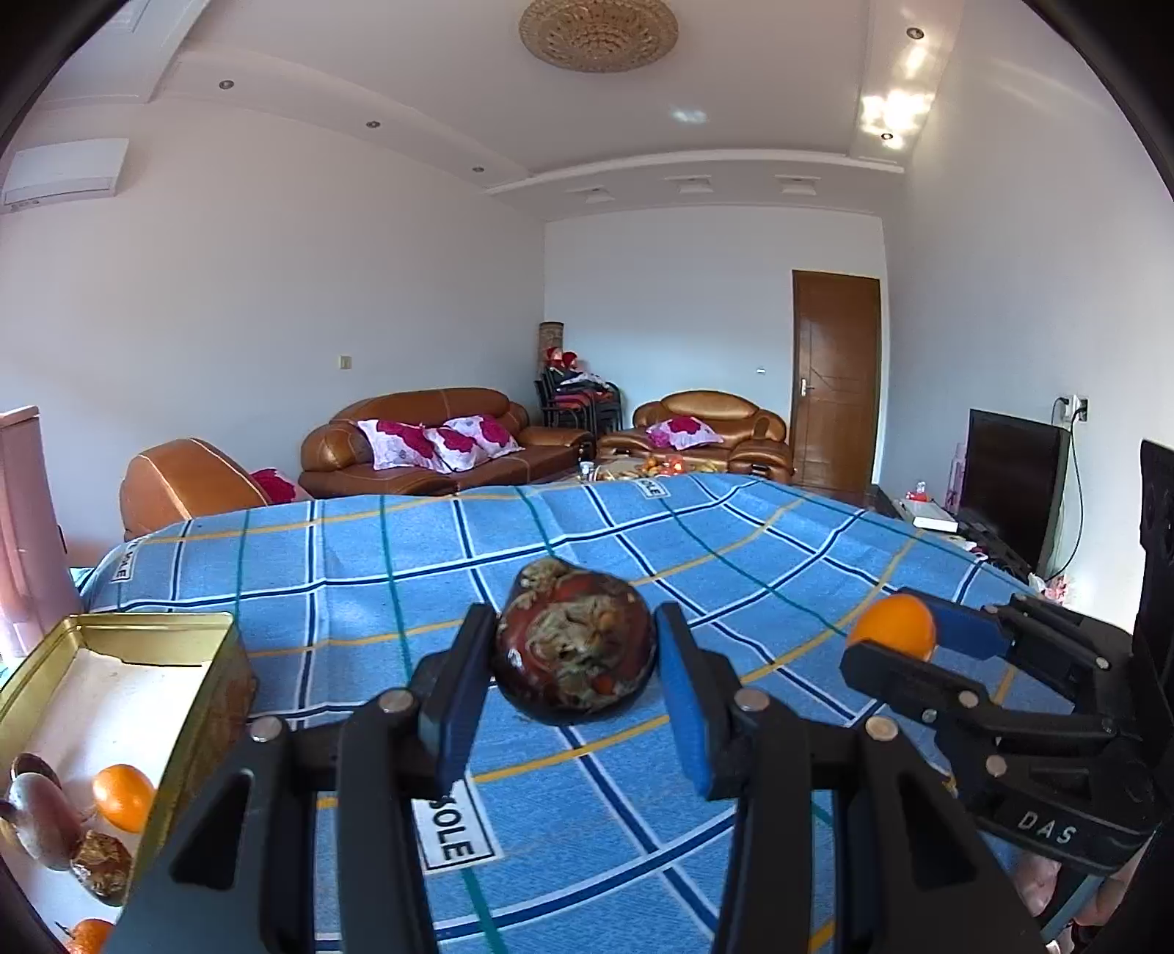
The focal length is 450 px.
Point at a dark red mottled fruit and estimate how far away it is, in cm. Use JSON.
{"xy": [574, 643], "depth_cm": 9.9}
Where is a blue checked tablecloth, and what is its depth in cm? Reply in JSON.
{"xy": [367, 573], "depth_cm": 38.0}
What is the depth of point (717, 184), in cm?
312.0
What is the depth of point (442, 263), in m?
3.17
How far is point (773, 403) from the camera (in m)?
3.87
